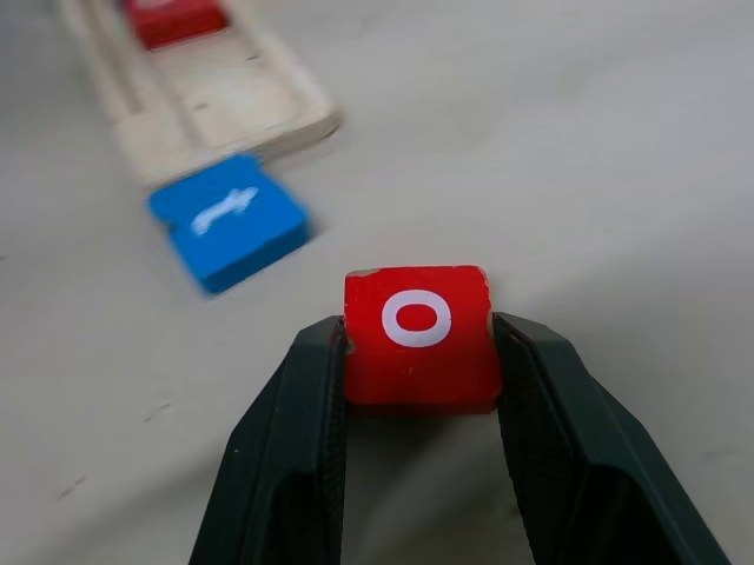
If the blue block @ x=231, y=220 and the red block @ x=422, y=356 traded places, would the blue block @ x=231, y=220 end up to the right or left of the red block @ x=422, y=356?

right

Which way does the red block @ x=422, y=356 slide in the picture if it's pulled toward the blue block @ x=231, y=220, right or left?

left

